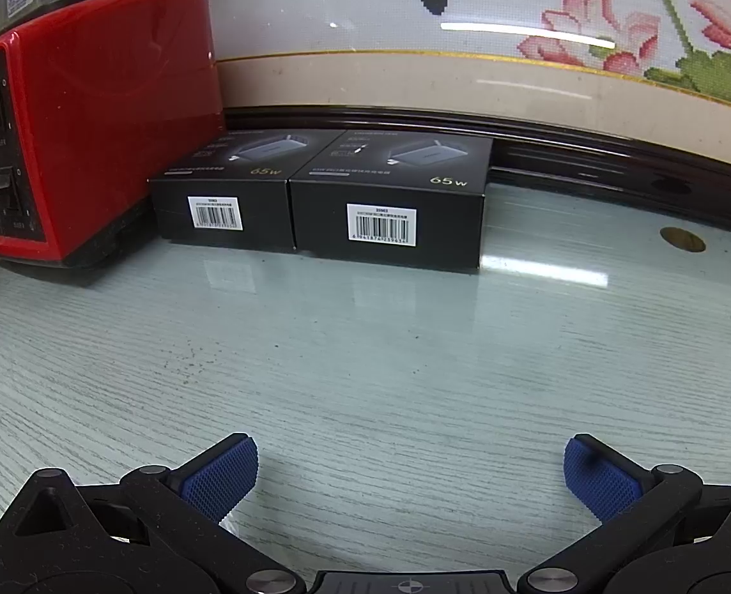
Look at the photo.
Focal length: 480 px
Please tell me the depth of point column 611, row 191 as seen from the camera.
31.5 centimeters
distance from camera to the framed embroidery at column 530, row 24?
29.5 centimeters
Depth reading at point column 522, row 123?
32.4 centimeters
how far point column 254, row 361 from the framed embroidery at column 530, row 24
29.8 centimeters
